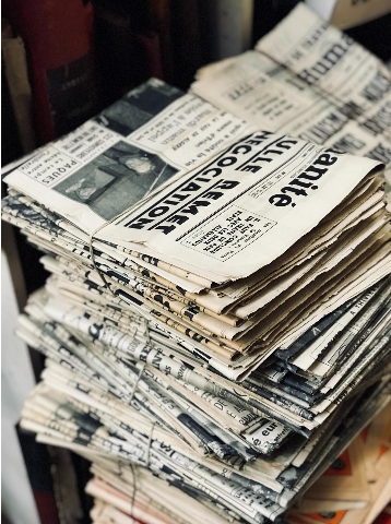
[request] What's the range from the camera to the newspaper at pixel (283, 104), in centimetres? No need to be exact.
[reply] 119 cm.
